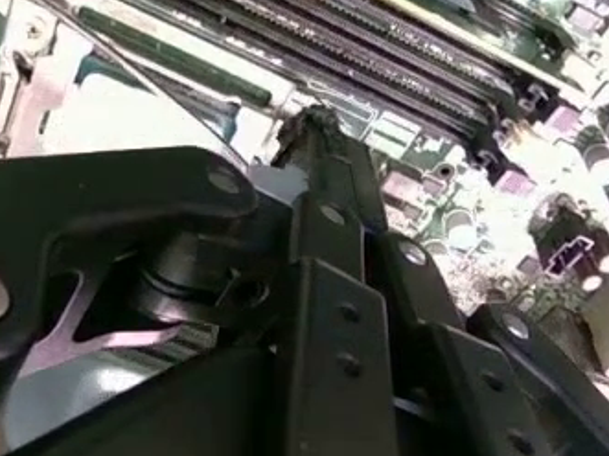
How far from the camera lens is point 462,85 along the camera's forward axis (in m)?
0.184

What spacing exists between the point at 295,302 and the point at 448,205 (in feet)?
0.416

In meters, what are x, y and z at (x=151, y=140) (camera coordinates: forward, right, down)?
(0.193, -0.041, -0.023)

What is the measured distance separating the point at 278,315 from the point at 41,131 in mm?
123

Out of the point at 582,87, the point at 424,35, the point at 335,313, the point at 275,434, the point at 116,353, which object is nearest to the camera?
the point at 275,434

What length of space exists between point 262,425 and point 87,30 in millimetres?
130

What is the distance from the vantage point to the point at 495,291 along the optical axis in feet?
0.761

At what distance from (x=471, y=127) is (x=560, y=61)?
0.107ft

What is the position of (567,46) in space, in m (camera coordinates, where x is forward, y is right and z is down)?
(0.166, 0.059, -0.041)

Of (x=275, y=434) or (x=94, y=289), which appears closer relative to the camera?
(x=275, y=434)

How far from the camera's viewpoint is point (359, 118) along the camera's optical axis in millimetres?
196

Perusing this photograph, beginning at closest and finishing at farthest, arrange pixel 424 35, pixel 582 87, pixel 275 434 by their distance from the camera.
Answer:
pixel 275 434
pixel 582 87
pixel 424 35

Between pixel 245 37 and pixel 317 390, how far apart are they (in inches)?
4.73

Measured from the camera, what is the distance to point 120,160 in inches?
4.21

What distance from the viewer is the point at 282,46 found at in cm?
18.1

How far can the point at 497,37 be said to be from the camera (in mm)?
154

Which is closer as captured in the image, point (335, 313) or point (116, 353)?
point (335, 313)

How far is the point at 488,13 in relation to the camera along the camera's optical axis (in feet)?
0.526

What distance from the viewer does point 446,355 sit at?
9.9 centimetres

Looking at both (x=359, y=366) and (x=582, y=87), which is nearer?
(x=359, y=366)

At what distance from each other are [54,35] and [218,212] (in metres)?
0.097

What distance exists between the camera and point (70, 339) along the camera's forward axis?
0.330 ft

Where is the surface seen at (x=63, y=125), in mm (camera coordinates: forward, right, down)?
(192, -65, -27)
